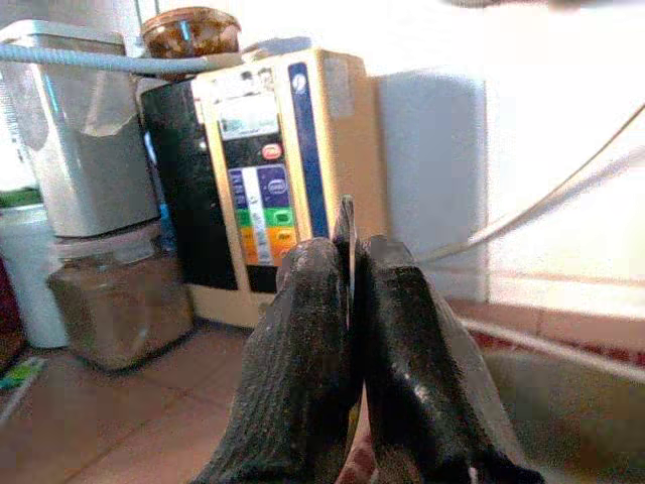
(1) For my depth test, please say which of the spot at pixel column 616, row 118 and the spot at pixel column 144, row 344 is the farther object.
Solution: the spot at pixel column 144, row 344
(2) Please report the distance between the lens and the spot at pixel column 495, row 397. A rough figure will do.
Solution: 0.06 m
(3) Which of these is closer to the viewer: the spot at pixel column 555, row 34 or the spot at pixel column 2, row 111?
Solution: the spot at pixel column 555, row 34
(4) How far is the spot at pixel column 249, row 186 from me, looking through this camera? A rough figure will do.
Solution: 0.39 m
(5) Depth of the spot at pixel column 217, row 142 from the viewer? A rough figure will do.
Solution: 0.40 m
